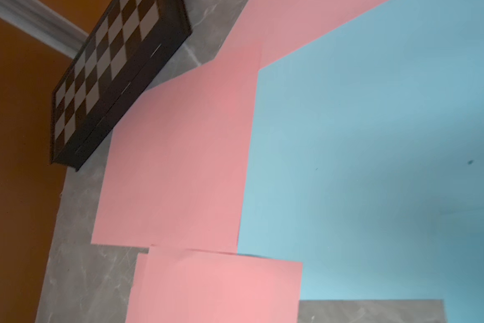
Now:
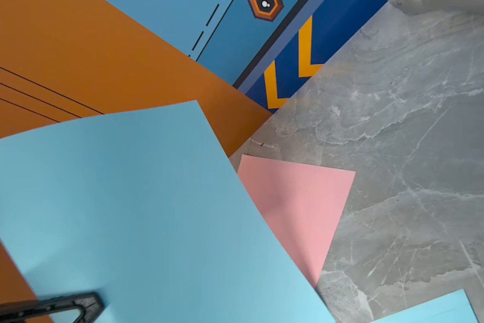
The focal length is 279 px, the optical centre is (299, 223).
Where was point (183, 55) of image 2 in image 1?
out of view
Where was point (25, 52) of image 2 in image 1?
out of view
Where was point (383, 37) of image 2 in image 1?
out of view
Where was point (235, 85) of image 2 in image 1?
out of view
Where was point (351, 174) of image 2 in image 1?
out of view
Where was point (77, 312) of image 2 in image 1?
out of view
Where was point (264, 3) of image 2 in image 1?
out of view
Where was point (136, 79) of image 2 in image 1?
out of view
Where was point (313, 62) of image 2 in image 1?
out of view
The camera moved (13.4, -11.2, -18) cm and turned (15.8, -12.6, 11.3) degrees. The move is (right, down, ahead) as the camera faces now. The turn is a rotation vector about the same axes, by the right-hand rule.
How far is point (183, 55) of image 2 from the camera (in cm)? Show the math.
Match in image 1: out of view, so can't triangulate
Estimated depth ≈ 42.5 cm
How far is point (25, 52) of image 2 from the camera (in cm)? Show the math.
Match in image 1: out of view, so can't triangulate
Estimated depth ≈ 41.0 cm
